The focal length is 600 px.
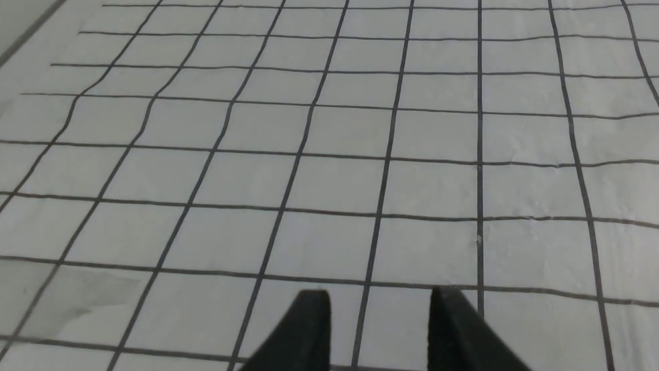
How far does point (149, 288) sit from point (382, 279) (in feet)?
0.344

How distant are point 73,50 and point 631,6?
39.2cm

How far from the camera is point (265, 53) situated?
1.339 feet

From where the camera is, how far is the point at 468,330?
9.7 centimetres

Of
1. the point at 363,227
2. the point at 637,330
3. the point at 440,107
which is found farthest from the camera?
the point at 440,107

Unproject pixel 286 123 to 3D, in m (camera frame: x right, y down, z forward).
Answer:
(-0.025, -0.037, 0.351)

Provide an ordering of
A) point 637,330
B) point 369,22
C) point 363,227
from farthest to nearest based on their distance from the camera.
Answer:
point 369,22 → point 363,227 → point 637,330

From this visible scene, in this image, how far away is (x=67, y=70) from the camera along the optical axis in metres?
0.415

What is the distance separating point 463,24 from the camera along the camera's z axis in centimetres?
41.1

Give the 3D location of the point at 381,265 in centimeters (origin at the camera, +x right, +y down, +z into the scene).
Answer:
(2.4, 3.6, 27.1)

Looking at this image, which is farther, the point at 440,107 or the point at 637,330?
the point at 440,107

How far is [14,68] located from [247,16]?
16.3 centimetres

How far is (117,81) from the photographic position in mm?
400

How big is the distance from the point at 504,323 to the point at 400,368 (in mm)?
47

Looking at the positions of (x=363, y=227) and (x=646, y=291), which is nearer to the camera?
(x=646, y=291)

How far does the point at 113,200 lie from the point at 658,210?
0.270 meters

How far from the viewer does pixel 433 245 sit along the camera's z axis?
0.276m

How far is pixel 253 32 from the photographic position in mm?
430

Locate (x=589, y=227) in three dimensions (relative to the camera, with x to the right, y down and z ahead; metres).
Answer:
(0.121, 0.019, 0.274)

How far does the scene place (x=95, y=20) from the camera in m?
0.463

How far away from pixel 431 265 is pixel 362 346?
0.050 m

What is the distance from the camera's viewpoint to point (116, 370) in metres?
0.248

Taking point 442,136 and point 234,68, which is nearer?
point 442,136
